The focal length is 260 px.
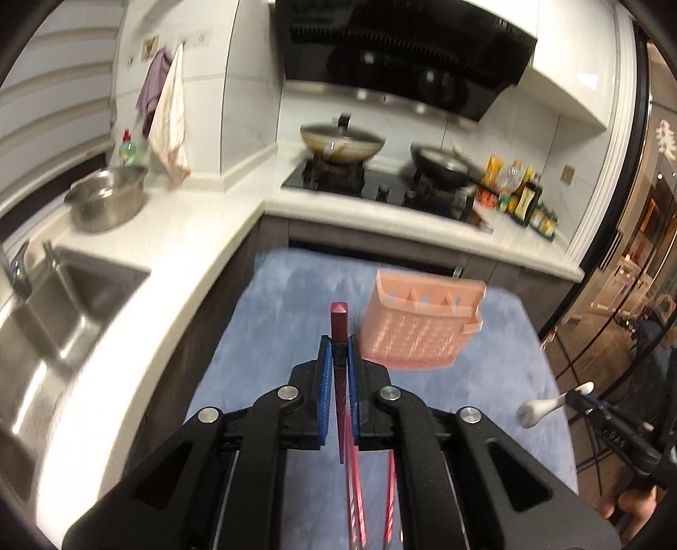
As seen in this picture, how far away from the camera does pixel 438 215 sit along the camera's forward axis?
820mm

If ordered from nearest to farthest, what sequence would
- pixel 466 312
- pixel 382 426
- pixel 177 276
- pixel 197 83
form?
pixel 382 426, pixel 466 312, pixel 177 276, pixel 197 83

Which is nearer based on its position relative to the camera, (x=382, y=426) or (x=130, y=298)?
(x=382, y=426)

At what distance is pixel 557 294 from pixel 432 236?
732 millimetres

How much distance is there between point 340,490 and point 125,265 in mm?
539

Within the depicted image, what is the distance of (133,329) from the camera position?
0.294 meters

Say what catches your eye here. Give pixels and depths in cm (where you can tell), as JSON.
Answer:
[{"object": "pink perforated utensil holder", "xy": [417, 326], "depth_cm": 34.3}, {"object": "sink", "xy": [64, 317]}, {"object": "steel bowl", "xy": [106, 199]}, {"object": "dark red chopstick", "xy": [339, 322]}]

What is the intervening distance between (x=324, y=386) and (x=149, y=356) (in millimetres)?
324

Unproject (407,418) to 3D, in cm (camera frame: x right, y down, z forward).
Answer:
(1.9, 4.0, 6.3)

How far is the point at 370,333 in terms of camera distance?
1.231ft

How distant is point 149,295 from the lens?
1.158 ft

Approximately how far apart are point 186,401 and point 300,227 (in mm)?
560

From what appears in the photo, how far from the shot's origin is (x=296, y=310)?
1.556 feet

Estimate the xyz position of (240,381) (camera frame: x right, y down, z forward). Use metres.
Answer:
(-0.148, 0.161, 0.346)

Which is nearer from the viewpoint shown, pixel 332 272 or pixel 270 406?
pixel 270 406

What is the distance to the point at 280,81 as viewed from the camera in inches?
35.89

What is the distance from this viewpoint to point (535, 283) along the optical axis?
825 mm

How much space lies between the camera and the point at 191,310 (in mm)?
380
